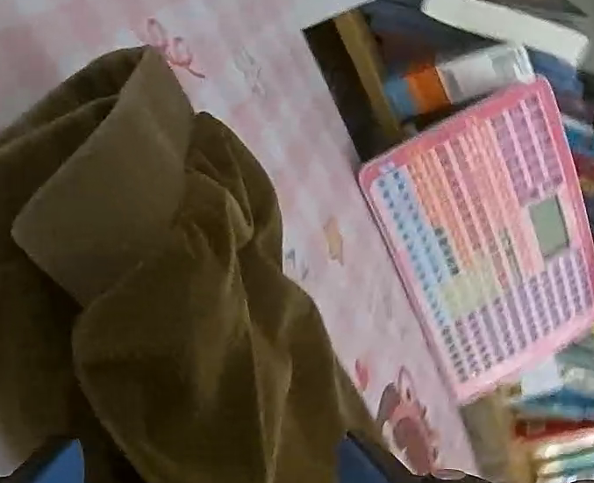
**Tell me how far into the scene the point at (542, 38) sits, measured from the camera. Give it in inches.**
About 21.9 in.

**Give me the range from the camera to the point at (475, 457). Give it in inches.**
It's about 31.7 in away.

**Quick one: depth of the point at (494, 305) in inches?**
27.0 in or so.

